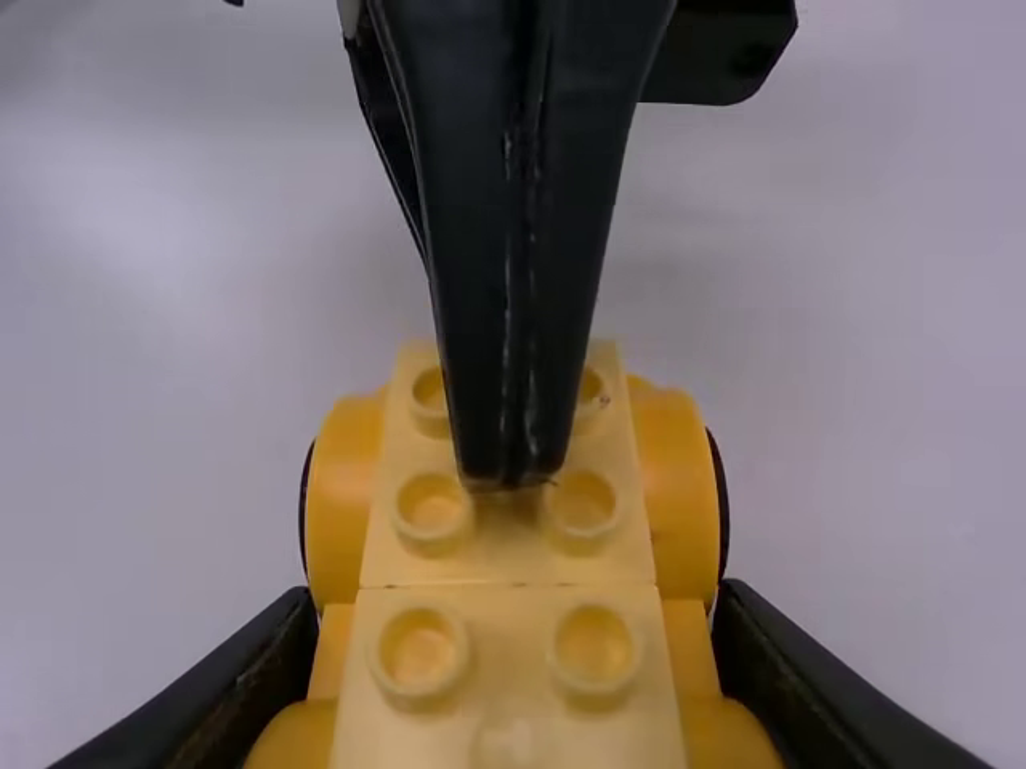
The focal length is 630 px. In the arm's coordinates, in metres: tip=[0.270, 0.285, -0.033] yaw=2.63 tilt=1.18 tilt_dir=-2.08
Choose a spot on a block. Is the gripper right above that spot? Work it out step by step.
Block: at (465, 676)
Where the gripper would land: (519, 622)
Gap right in the picture ≈ -0.004 m
Gap up in the picture ≈ -0.019 m
Picture right, in the arm's axes = (cos(yaw), sin(yaw)) = (cos(2.63), sin(2.63)) = (-0.872, 0.490)
Picture up, in the arm's axes = (-sin(yaw), cos(yaw)) = (-0.490, -0.872)
Move = gap right × picture right + gap up × picture up = -0.004 × (-0.872, 0.490) + (-0.019) × (-0.490, -0.872) = (0.013, 0.015) m
New position = tip + move = (0.270, 0.285) + (0.013, 0.015) = (0.283, 0.300) m
Length of the move = √(0.013² + 0.015²) = 0.01985 m
Lined up (within 0.02 m)? 0.01985 < 0.02, so yes
